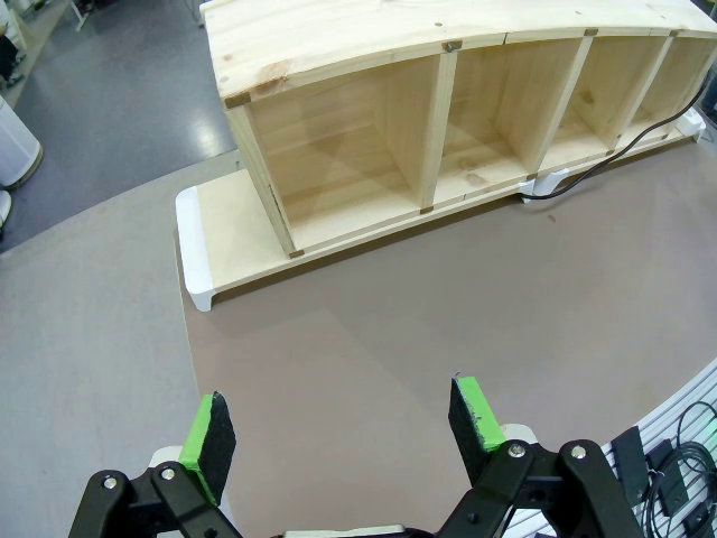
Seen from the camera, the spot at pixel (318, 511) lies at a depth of 18.0 in.
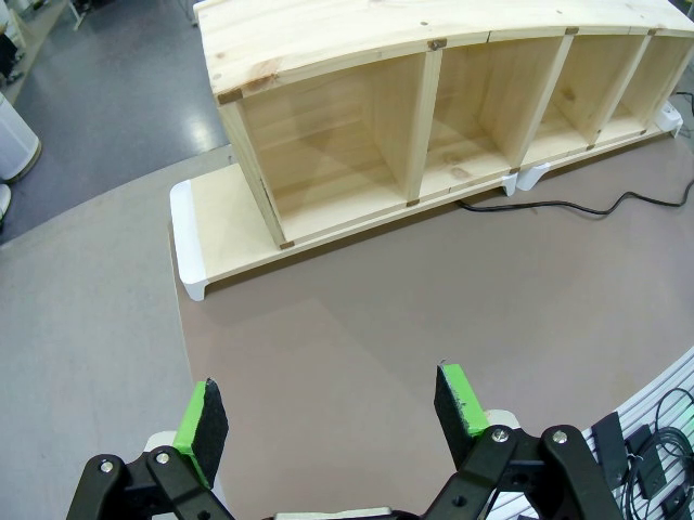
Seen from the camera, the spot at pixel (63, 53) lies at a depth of 101.8 in.
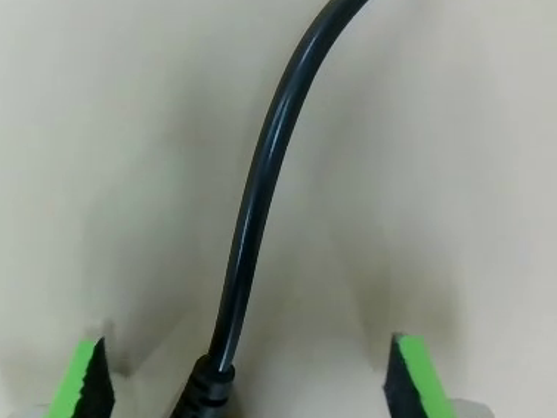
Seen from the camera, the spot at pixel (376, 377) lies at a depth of 6.4 in.
